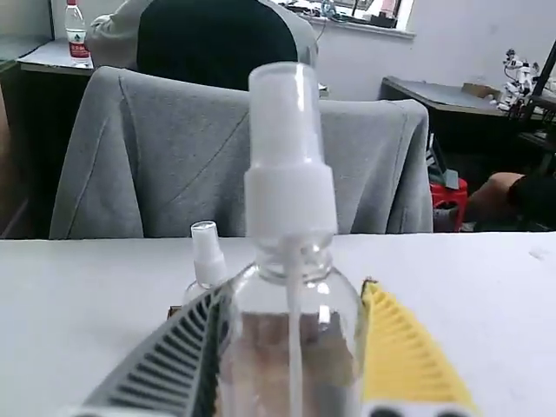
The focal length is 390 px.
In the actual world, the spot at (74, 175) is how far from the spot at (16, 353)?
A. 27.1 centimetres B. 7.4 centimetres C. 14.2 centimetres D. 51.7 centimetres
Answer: A.
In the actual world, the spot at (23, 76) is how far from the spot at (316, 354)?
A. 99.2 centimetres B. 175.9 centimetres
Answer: B.
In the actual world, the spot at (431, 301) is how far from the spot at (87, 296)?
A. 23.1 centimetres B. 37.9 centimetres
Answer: B.
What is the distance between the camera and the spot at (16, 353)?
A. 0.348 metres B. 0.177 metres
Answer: A.
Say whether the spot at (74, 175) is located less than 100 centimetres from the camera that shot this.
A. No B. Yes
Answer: B.
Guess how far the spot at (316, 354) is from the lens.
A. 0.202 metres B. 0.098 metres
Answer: B.
